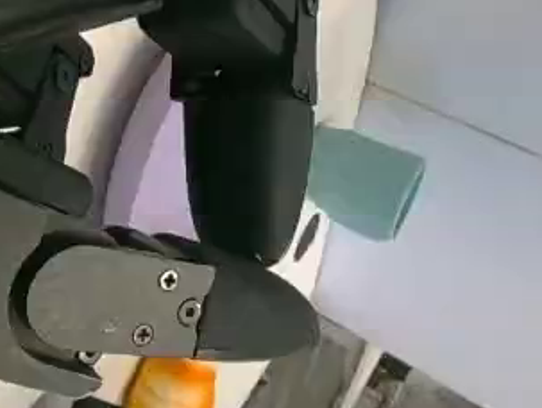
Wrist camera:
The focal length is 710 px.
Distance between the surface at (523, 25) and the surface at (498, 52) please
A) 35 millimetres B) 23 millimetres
A
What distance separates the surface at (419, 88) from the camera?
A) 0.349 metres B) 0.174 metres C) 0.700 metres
C
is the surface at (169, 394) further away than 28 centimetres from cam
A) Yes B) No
A
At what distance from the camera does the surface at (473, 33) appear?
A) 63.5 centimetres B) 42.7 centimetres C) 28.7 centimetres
A
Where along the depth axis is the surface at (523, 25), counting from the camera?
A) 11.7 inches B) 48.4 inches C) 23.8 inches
C
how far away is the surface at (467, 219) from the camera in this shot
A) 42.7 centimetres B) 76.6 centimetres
B
